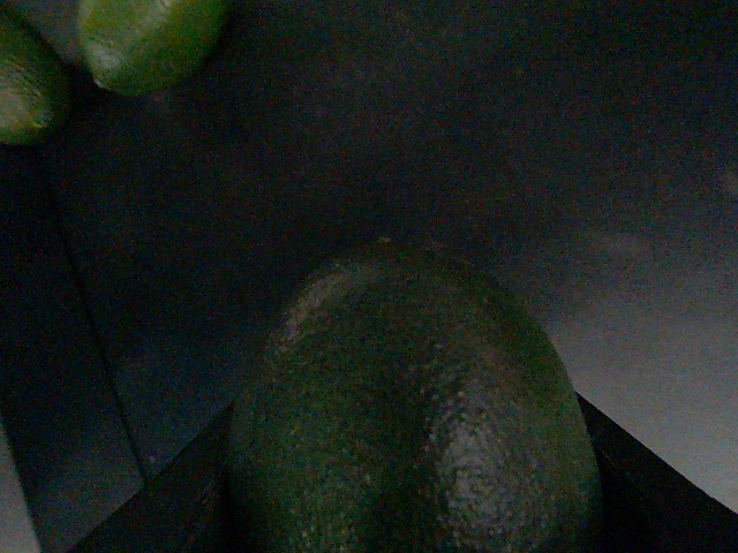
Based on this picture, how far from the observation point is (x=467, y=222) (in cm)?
18.9

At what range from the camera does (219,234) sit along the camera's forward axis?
0.23 m

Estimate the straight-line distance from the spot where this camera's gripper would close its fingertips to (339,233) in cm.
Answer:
11.9

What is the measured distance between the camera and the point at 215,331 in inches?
8.86

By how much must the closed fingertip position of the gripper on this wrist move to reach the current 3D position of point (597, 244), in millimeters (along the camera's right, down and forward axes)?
(78, -36, 72)

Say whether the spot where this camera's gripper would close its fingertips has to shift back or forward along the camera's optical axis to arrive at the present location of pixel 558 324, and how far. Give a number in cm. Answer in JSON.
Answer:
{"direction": "forward", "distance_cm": 7.7}

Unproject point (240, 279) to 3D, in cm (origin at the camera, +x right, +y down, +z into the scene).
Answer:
(-6.2, -0.1, 22.2)

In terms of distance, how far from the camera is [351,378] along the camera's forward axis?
61mm

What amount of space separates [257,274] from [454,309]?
168 millimetres

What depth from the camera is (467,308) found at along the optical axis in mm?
66

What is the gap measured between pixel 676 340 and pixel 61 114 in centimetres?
31.9

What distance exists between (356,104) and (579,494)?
184mm

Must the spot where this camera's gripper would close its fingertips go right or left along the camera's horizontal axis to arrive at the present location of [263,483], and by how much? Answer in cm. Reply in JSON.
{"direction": "left", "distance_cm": 2.2}

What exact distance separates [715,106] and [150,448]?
11.24 inches

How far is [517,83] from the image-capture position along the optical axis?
18.3cm

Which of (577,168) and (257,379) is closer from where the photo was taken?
(257,379)

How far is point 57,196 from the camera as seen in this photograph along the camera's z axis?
258 millimetres

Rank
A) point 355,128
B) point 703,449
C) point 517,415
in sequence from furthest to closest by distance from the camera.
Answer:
1. point 355,128
2. point 703,449
3. point 517,415

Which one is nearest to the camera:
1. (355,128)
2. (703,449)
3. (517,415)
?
(517,415)

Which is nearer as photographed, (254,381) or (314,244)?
(254,381)

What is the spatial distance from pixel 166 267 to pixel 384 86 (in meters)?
0.14

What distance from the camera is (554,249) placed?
0.583 feet

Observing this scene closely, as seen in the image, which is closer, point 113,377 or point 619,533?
point 619,533

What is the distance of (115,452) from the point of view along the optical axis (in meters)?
0.23

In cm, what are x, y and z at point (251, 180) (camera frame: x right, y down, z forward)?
(-5.7, -4.9, 22.2)

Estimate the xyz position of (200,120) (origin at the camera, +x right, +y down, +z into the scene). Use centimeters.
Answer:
(-8.7, -8.3, 23.3)

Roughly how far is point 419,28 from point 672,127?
109 mm
